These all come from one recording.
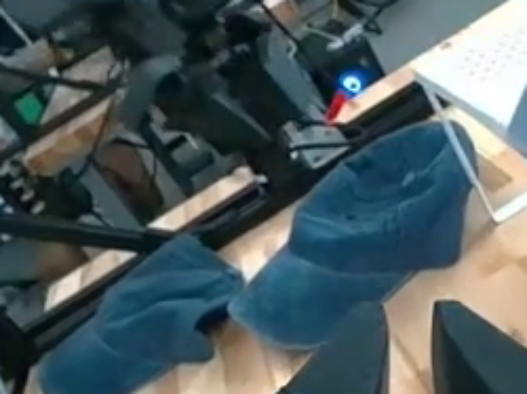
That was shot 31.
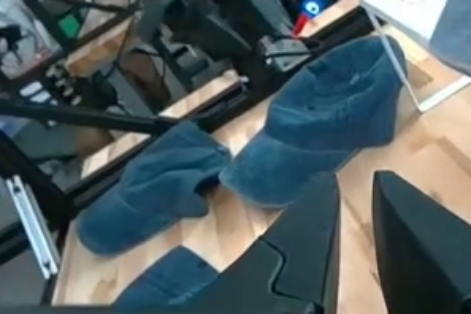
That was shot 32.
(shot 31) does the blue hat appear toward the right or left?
Right.
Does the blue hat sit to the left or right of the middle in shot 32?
Right.
